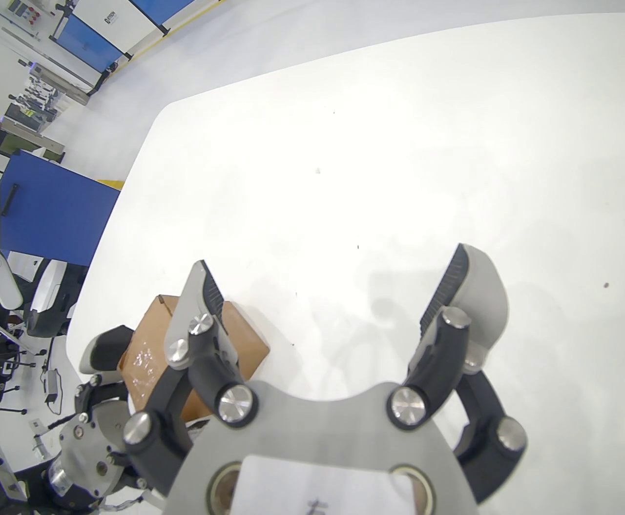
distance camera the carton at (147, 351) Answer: Around 7.3in.
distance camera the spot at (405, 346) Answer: Around 7.0in.
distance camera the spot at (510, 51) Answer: Around 8.1in.
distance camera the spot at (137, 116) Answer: Around 105.8in.
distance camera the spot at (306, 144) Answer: Around 11.3in.
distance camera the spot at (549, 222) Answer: Around 6.3in.
